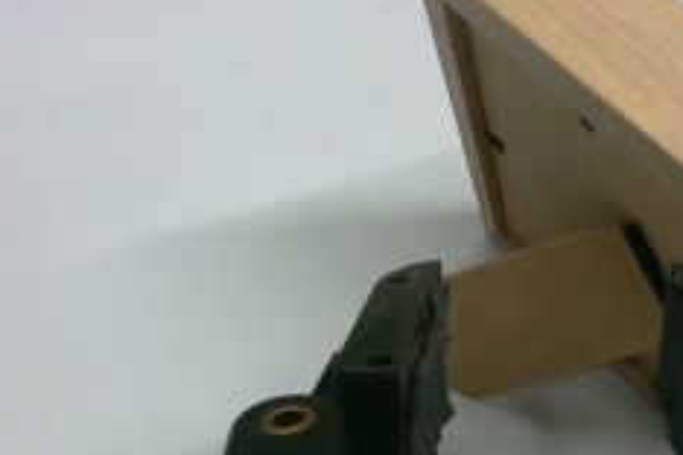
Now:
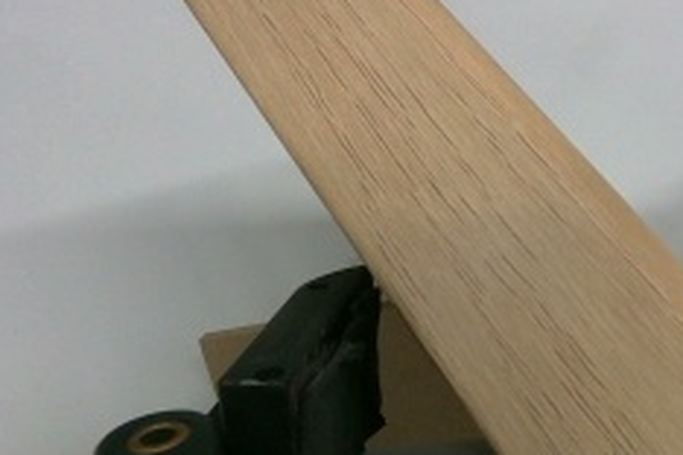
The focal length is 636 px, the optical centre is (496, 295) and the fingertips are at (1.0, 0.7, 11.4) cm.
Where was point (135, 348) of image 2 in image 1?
[288, 330]
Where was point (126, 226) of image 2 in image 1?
[271, 227]
